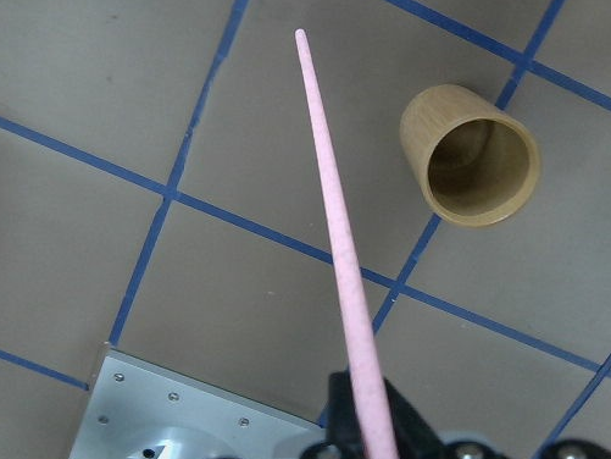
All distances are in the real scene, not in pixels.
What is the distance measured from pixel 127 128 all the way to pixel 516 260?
1.247 ft

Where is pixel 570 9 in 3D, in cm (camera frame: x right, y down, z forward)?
(21.6, -17.9, 44.8)

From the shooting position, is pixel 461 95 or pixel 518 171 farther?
pixel 461 95

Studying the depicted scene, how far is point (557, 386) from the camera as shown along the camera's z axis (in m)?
0.592

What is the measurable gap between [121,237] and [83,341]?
5.06 inches

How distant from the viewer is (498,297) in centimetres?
55.4

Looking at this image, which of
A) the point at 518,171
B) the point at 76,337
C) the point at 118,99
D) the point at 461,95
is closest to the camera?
the point at 518,171

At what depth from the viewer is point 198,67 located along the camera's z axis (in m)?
0.482

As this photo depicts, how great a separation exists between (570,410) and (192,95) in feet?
1.650

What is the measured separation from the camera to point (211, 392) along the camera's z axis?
60.3 centimetres

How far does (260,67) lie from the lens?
1.572ft

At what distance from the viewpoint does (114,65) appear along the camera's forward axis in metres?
0.484

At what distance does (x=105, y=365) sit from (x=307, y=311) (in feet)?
0.706

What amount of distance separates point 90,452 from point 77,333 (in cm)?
14.3

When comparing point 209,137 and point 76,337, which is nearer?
point 209,137

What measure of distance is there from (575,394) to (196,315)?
402mm

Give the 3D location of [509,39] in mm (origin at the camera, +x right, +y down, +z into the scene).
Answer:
(169, -158, 460)

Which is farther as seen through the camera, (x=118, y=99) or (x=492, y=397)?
(x=492, y=397)

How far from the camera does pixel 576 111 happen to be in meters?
0.480

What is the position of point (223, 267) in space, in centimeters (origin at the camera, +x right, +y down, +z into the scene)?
(-7.9, 3.7, 55.5)

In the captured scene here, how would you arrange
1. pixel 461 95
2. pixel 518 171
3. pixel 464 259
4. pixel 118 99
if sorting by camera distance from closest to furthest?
1. pixel 518 171
2. pixel 461 95
3. pixel 118 99
4. pixel 464 259

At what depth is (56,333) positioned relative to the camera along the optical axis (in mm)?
594

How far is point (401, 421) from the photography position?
0.429 ft
